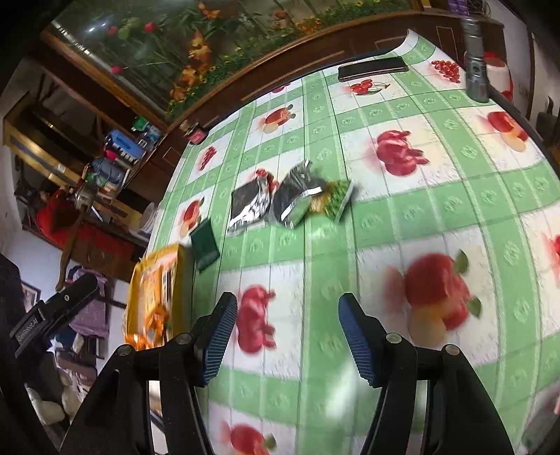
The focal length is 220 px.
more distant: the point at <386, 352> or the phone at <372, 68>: The phone at <372, 68>
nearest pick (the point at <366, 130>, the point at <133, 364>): The point at <133, 364>
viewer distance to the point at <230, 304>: 105 millimeters
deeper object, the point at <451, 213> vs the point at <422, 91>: The point at <422, 91>
